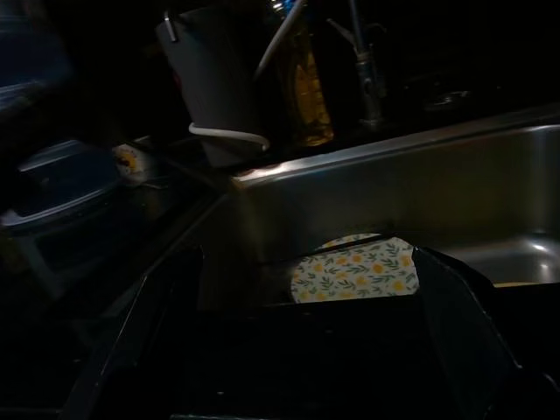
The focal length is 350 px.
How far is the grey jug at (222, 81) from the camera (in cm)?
57.4
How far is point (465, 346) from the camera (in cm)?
7.8
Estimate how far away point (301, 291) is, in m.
0.515
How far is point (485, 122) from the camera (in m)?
0.481
